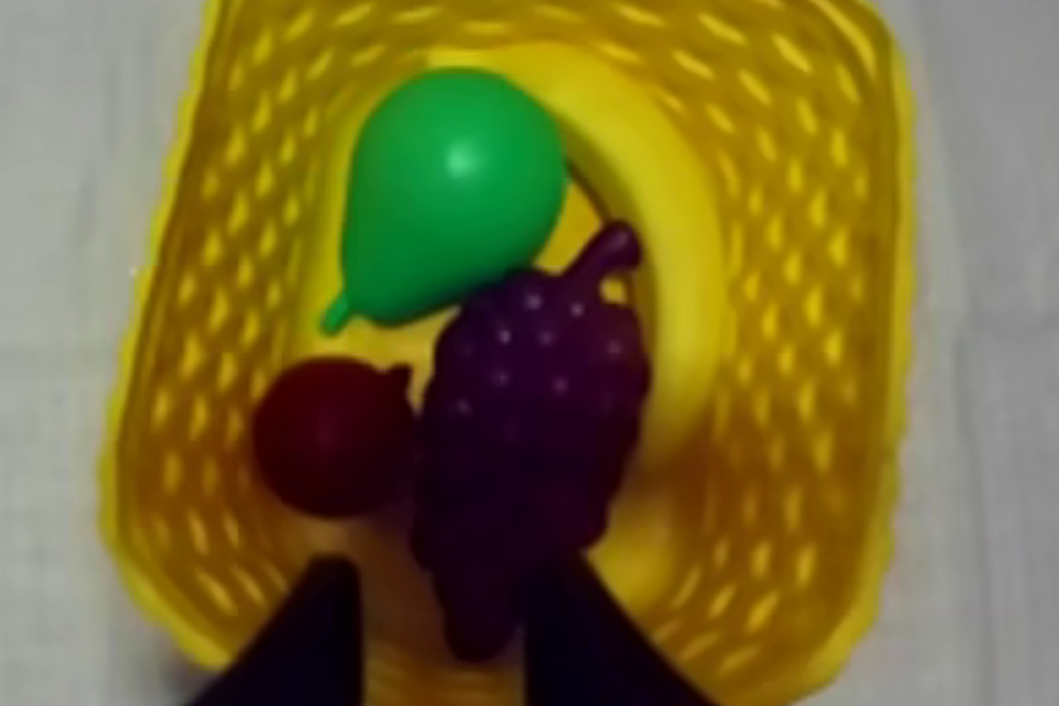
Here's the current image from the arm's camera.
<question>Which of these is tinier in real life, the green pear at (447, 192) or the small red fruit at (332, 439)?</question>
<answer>small red fruit</answer>
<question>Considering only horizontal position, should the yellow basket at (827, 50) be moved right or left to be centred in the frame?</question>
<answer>left</answer>
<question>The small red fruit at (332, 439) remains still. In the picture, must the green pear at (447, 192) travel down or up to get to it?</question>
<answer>down</answer>
